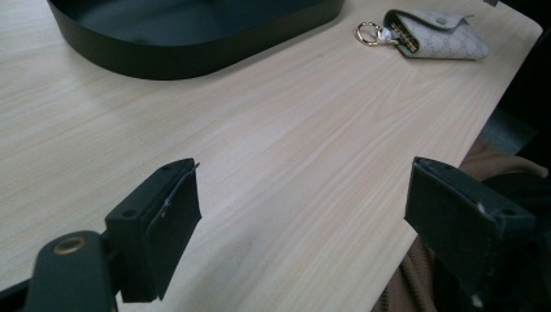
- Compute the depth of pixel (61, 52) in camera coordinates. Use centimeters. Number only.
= 19.6
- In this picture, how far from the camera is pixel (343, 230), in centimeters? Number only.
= 17.1
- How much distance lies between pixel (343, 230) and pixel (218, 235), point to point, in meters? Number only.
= 0.074
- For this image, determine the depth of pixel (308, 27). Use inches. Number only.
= 10.8
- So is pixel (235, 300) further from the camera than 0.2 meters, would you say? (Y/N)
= N.
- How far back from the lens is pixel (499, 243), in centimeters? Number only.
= 6.2
